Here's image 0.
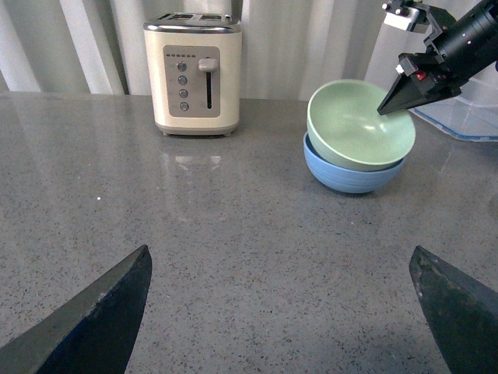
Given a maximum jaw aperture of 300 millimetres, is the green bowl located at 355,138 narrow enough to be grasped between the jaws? Yes.
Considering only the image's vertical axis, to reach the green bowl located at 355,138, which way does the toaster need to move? Down.
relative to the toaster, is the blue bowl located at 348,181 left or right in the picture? Right.
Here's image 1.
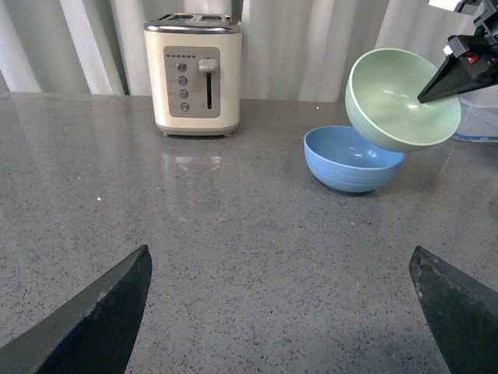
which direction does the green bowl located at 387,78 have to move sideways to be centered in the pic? Left.
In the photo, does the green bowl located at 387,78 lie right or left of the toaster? Right.
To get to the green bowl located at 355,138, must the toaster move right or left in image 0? Right.
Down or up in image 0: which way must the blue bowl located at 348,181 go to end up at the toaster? Up.
